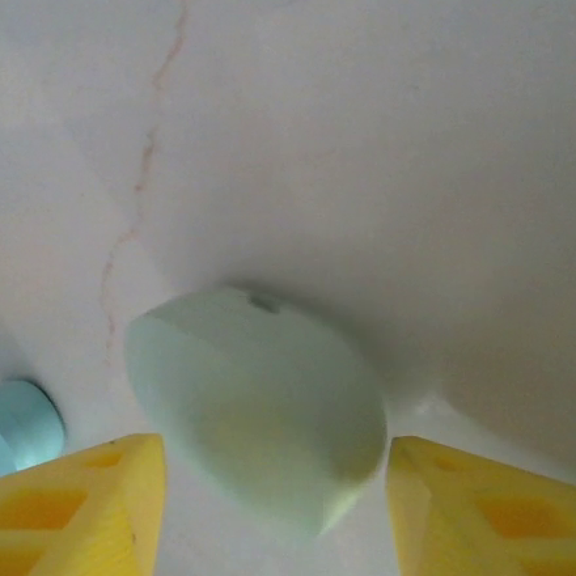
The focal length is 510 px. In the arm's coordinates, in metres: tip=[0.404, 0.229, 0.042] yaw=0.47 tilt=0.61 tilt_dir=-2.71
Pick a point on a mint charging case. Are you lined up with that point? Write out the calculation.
Mint charging case: at (253, 401)
Where the gripper would land if lowered vertically: (277, 460)
Error right in the picture ≈ -0.002 m
Error up in the picture ≈ 0.016 m
Picture right, in the arm's axes = (cos(yaw), sin(yaw)) = (cos(0.47), sin(0.47)) = (0.892, 0.453)
Picture up, in the arm's axes = (-sin(yaw), cos(yaw)) = (-0.453, 0.892)
Move = error right × picture right + error up × picture up = -0.002 × (0.892, 0.453) + 0.016 × (-0.453, 0.892) = (-0.009, 0.013) m
Target = tip + move = (0.404, 0.229) + (-0.009, 0.013) = (0.395, 0.242) m
Distance to move = √((-0.009)² + 0.013²) = 0.016 m
Lined up (within 0.02 m)? 0.016 < 0.02, so yes
